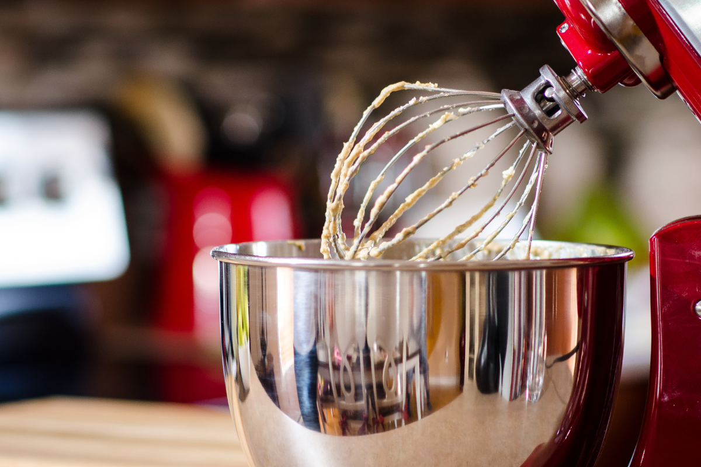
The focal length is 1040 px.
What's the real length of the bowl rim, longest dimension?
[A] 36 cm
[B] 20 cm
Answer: [B] 20 cm
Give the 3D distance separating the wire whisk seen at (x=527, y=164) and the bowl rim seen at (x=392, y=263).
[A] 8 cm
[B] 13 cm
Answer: [B] 13 cm
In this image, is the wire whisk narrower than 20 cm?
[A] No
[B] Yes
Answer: [B] Yes
